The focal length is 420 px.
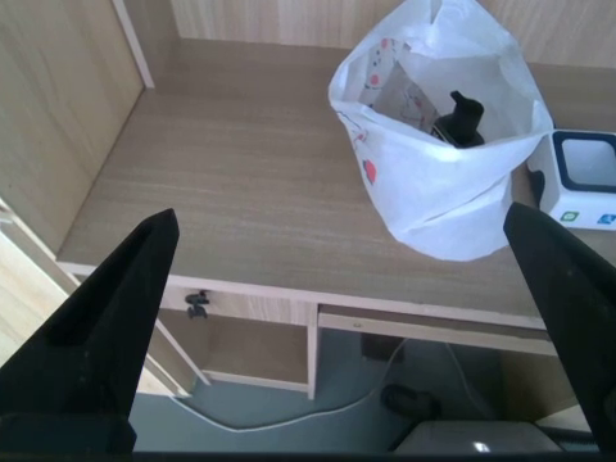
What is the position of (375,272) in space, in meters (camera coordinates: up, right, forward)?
(-0.049, 0.076, 0.493)

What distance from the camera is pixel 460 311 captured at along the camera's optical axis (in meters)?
0.473

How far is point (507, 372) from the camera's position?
42.42 inches

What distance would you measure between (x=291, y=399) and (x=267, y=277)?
0.686 m

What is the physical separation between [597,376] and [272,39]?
744 millimetres

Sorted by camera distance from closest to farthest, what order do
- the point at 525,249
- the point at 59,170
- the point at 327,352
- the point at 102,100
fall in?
the point at 525,249
the point at 59,170
the point at 102,100
the point at 327,352

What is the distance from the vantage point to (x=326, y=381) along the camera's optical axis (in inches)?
42.90

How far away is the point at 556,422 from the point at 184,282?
883 millimetres

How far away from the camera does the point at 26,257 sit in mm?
461

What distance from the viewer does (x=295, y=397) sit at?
3.497 ft

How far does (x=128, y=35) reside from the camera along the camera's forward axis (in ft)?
1.956

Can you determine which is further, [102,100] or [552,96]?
[552,96]

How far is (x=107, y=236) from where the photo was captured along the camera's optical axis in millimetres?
509

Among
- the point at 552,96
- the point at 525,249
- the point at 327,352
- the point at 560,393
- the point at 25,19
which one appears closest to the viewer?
the point at 525,249

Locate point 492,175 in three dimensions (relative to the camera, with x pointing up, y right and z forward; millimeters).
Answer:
(55, 184, 434)

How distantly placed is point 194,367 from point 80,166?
559 millimetres

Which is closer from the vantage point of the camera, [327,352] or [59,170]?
[59,170]

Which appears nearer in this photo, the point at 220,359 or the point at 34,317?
the point at 34,317

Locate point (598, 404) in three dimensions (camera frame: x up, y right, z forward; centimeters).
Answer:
(-3.7, 6.1, 9.0)

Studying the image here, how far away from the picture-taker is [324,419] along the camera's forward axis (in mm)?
1040

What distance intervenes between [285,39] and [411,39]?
0.223 m

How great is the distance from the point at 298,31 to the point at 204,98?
7.83 inches

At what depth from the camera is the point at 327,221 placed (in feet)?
1.748
